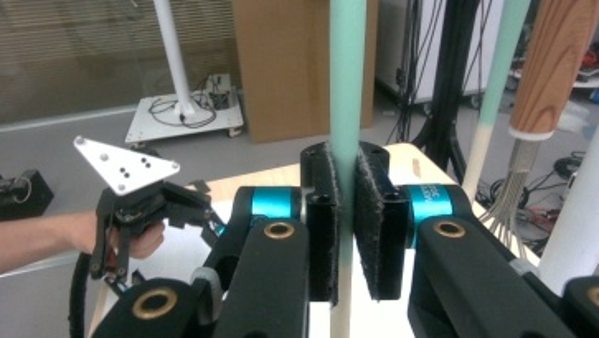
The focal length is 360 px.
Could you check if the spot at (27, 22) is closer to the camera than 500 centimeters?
yes

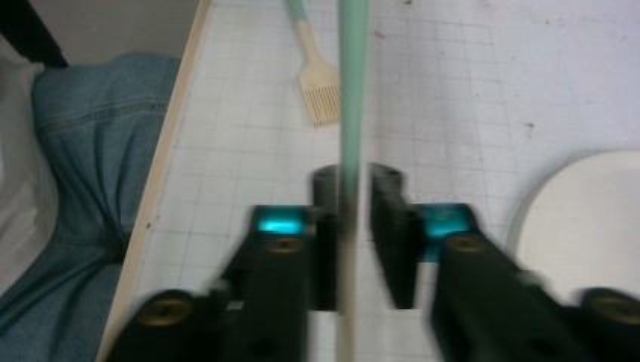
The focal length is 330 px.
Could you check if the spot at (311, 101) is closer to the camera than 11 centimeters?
no

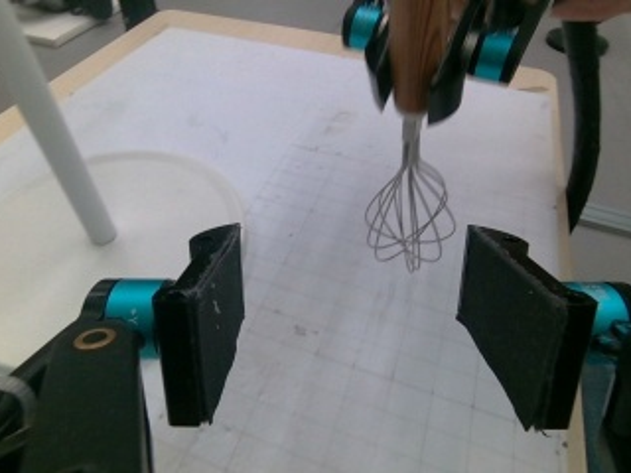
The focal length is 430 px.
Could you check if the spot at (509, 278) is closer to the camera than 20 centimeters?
yes

